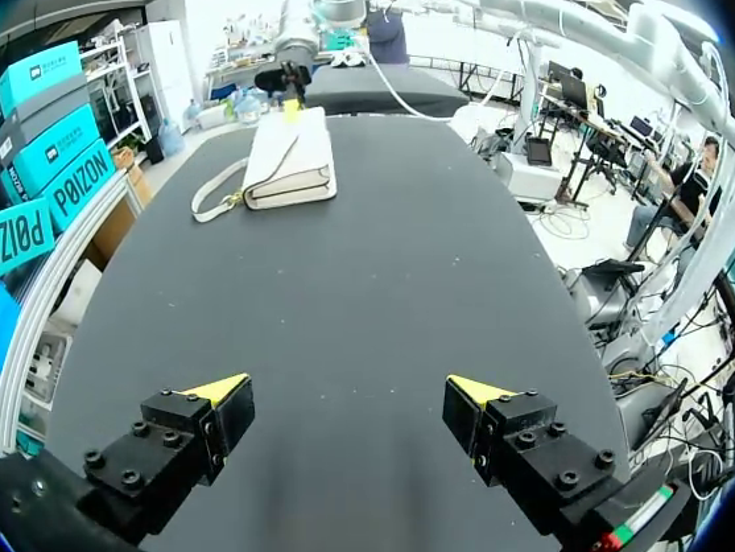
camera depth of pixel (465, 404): 3.6 in
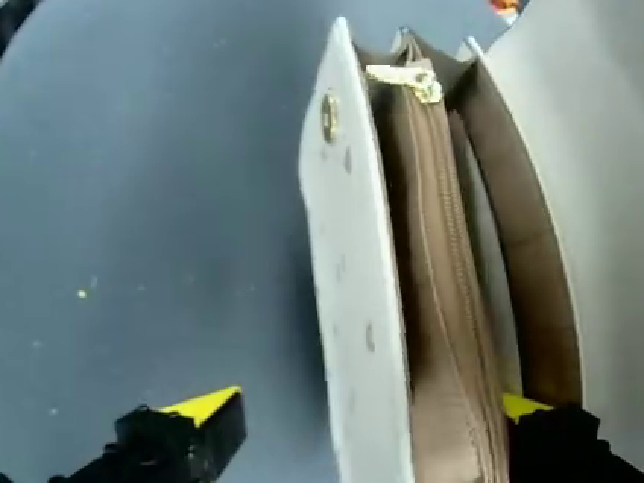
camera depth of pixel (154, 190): 6.9 in
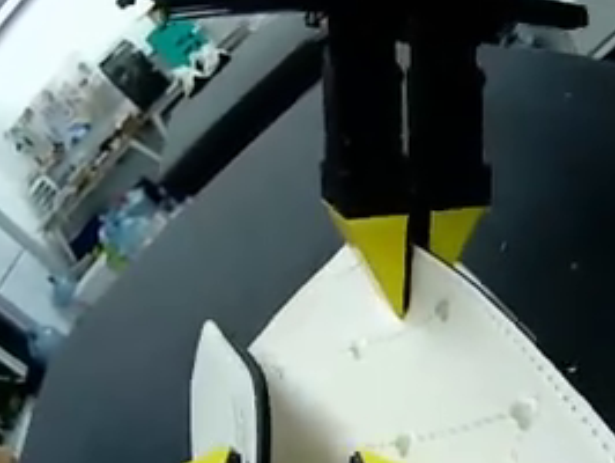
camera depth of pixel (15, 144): 176.1 in
